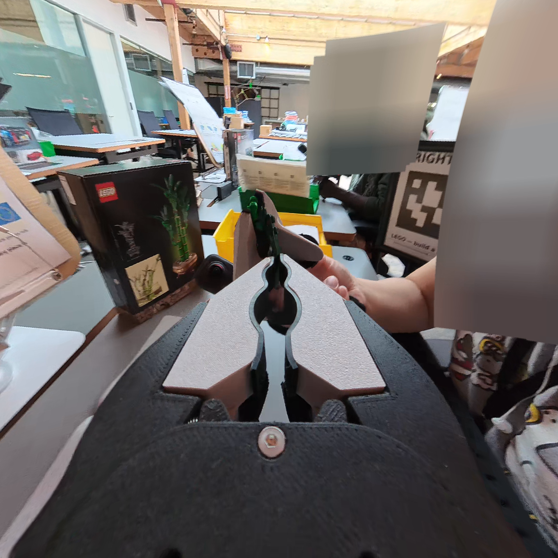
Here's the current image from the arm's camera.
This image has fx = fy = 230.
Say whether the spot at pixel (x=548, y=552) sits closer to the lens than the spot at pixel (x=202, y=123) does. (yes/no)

Yes.

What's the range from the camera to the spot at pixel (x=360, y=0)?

It's roughly 434.8 cm from the lens.

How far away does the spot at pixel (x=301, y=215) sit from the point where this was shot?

Depth: 71.1 cm.

